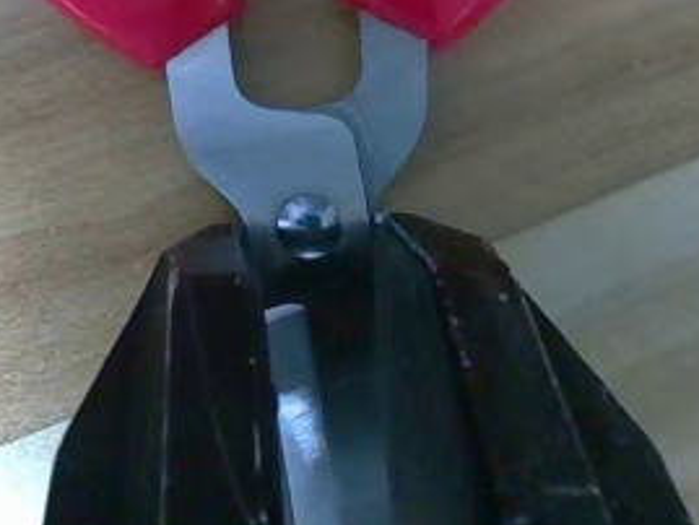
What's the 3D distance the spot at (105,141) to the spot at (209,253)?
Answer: 24 millimetres.
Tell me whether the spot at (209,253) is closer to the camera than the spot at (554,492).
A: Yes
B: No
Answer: B
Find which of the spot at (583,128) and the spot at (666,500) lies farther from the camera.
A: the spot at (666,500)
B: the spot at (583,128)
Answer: B
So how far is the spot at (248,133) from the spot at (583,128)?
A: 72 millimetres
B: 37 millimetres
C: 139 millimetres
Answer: B
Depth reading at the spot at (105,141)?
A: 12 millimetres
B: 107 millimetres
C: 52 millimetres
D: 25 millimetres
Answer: B
